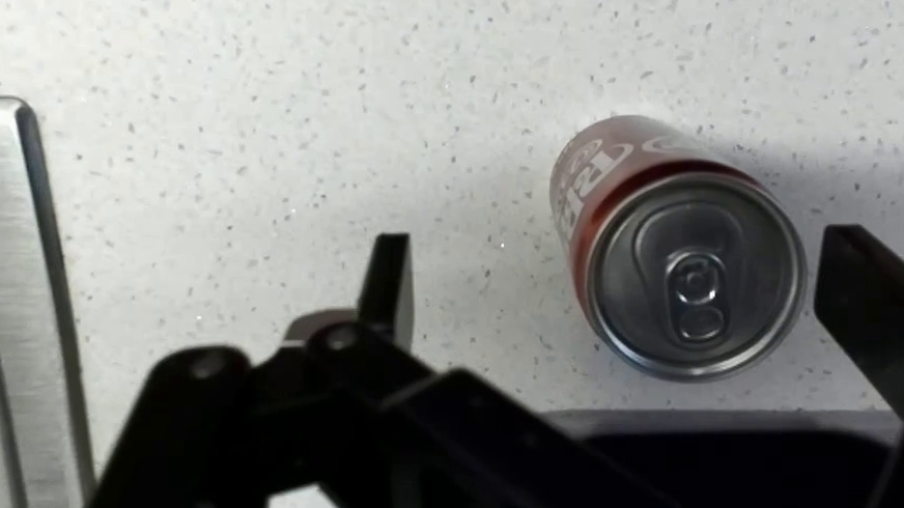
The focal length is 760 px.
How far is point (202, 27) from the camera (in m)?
0.290
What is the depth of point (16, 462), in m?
0.318
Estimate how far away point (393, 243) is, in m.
0.150
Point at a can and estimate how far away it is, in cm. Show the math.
Pixel: (676, 230)
Endpoints: (591, 325), (744, 172)
Size in the image = √((744 − 591)² + (325 − 172)²) = 216 px
Actual size ≈ 5.6 cm
Depth = focal length × actual size ÷ size in the image = 760 × 5.6 ÷ 216 = 19.7 cm
